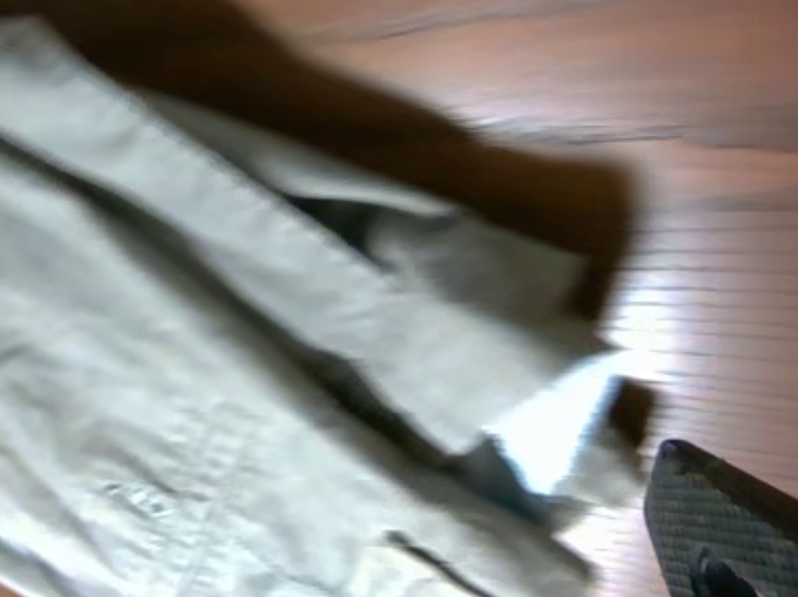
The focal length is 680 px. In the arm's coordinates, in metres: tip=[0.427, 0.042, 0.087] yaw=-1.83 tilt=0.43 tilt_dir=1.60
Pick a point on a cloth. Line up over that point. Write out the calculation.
Cloth: at (153, 306)
Where the gripper would land: (444, 244)
Error right in the picture ≈ -0.076 m
Error up in the picture ≈ -0.033 m
Picture right, in the arm's axes = (cos(yaw), sin(yaw)) = (cos(-1.83), sin(-1.83)) = (-0.256, -0.967)
Picture up, in the arm's axes = (-sin(yaw), cos(yaw)) = (0.967, -0.256)
Move = error right * picture right + error up * picture up = -0.076 * (-0.256, -0.967) + (-0.033) * (0.967, -0.256) = (-0.012, 0.082) m
Target = tip + move = (0.427, 0.042) + (-0.012, 0.082) = (0.415, 0.124) m
Distance to move = sqrt((-0.012)^2 + 0.082^2) = 0.083 m
Lined up to begin with (within 0.02 m)? 0.083 >= 0.02, so no
